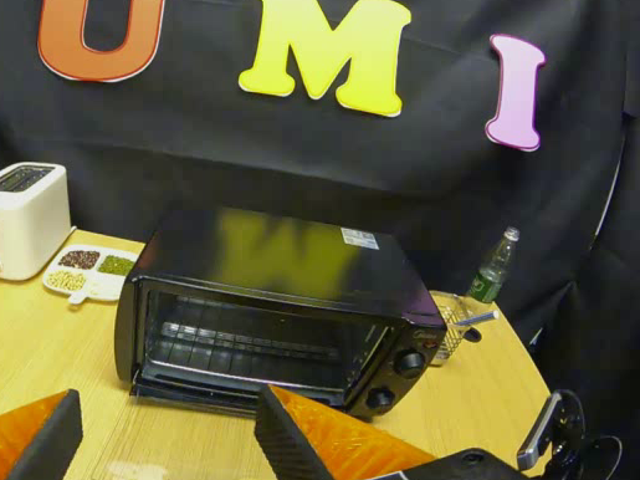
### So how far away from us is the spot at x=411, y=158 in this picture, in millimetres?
Approximately 821mm.

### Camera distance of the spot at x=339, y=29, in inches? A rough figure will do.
Approximately 28in.

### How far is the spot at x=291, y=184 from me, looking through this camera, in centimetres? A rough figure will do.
Approximately 79cm.

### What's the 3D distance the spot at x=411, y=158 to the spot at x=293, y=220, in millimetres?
Approximately 419mm.

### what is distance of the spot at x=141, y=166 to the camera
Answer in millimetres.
Approximately 724mm.

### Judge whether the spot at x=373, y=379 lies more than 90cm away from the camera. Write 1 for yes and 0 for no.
0

